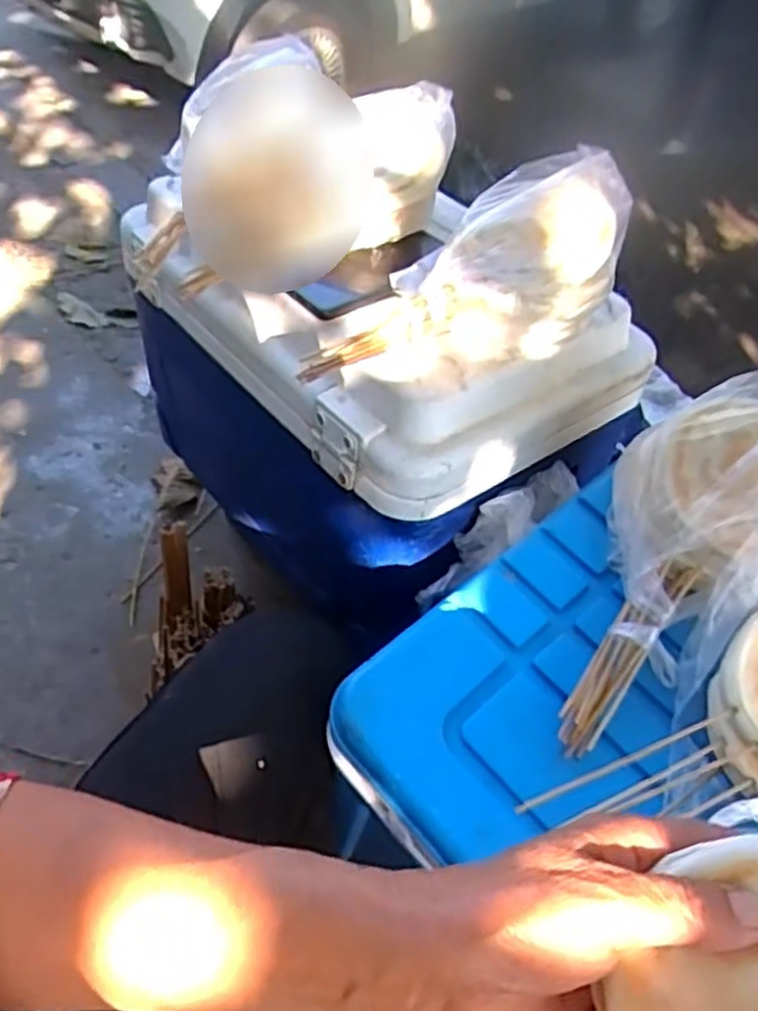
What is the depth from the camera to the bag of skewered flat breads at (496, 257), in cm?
59.5
